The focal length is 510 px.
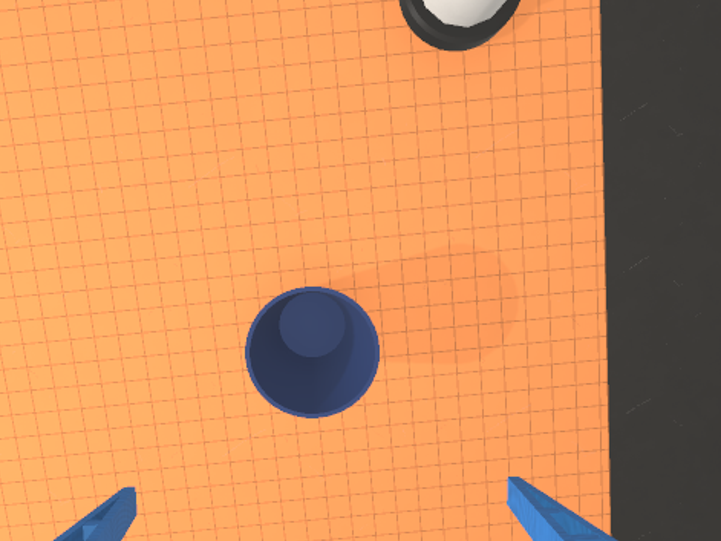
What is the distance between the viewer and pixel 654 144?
130.3 cm

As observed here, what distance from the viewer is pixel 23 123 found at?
0.381 m

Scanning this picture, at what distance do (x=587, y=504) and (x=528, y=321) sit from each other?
173 mm

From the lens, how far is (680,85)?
1.297 metres

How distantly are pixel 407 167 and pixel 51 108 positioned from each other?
0.284 meters

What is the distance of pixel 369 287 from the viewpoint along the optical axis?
1.373 feet

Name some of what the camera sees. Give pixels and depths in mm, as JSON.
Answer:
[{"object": "cup", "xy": [313, 351], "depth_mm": 414}]

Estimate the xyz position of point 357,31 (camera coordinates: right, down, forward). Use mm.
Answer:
(-4, -183, 401)

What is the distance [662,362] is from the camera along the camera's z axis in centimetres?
135.3

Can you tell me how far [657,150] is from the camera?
1305mm

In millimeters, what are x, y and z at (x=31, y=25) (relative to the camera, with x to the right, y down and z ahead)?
(-253, -187, 376)

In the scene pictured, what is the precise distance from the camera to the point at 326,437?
0.425 meters

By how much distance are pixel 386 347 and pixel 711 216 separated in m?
1.242

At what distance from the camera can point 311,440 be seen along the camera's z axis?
424mm

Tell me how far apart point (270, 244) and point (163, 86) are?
0.483 ft
